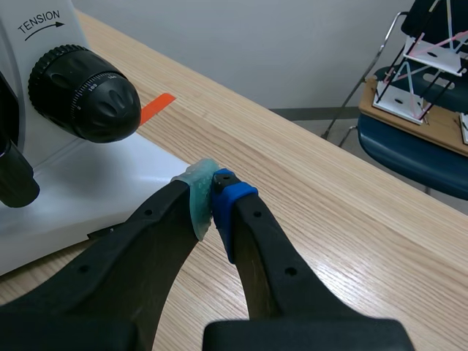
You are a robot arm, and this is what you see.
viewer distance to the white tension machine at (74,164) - 23.2 centimeters
